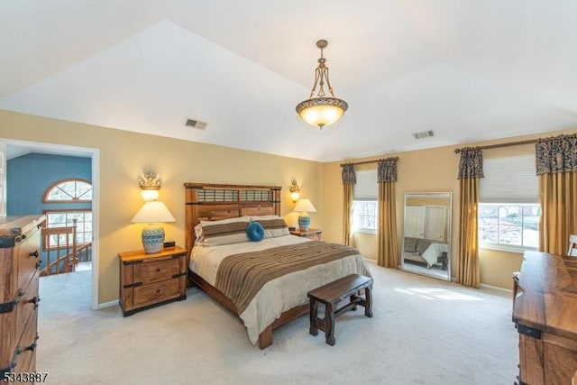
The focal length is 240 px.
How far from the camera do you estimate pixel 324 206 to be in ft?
21.7

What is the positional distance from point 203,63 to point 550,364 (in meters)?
3.58

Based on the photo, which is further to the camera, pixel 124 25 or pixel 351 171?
pixel 351 171

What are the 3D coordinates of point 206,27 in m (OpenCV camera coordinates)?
(-0.78, -1.59, 2.27)

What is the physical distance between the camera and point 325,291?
2668 mm

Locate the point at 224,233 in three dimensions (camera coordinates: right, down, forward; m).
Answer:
(-1.05, 0.67, 3.89)

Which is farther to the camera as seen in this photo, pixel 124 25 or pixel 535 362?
pixel 124 25

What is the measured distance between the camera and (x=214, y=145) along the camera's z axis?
4.39 metres

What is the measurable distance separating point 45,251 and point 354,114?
784 centimetres

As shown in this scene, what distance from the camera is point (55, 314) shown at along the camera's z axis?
301cm

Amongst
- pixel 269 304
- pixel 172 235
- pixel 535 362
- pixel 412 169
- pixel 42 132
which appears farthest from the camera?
pixel 412 169

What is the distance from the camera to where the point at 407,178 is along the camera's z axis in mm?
4965

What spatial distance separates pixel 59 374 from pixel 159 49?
317 centimetres

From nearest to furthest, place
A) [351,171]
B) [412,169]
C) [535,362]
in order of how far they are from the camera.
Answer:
[535,362], [412,169], [351,171]

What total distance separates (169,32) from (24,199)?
245 inches

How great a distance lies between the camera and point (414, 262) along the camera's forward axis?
188 inches

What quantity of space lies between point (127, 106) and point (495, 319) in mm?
5429

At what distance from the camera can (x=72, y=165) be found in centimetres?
620

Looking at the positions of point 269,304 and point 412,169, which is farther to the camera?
point 412,169

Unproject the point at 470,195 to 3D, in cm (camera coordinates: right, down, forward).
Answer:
(313, 5, 407)

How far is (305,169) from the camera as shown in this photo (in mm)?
6117

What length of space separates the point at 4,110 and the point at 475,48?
4.91 metres

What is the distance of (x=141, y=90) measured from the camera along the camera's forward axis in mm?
2982
